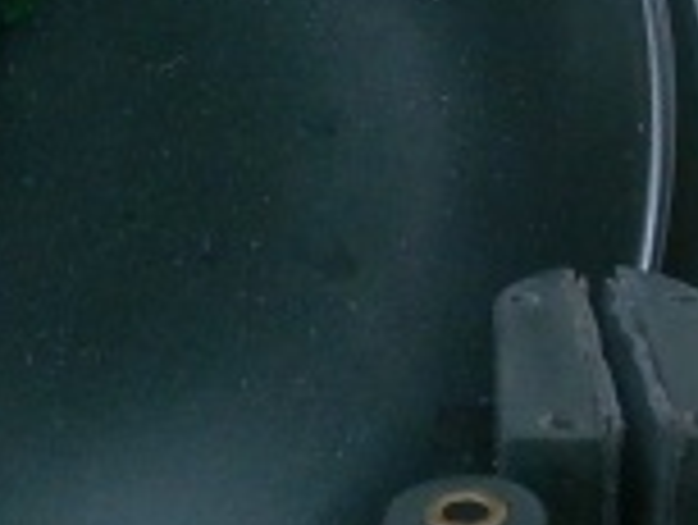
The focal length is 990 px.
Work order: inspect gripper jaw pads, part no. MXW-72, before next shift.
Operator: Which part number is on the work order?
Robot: The part number on the work order is MXW-72.
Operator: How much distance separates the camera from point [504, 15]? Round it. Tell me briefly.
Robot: 16 cm or so.
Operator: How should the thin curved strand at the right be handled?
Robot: Gently, without kinking or pinching it.
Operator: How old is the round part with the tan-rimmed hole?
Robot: Can't tell from the photo.
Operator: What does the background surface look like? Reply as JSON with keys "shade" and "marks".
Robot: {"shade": "dark blue-green", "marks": "small pale specks"}
